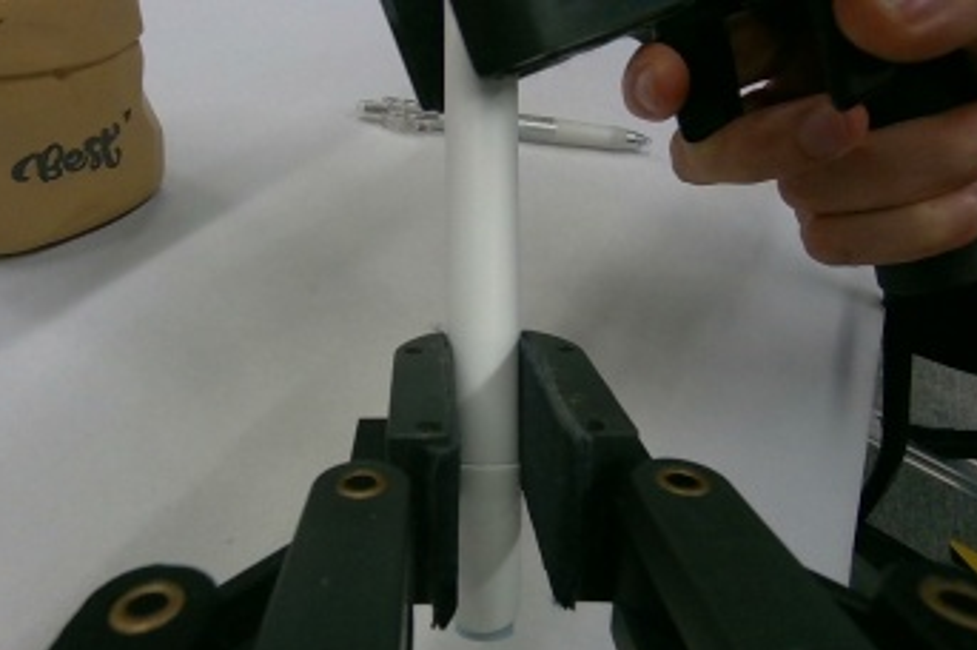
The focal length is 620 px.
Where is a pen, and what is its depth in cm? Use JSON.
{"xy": [397, 112], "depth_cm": 29.0}
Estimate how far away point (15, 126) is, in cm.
16.9
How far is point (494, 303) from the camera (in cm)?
8.8
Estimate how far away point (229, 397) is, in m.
0.179
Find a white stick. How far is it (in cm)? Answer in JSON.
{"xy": [479, 101], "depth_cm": 8.8}
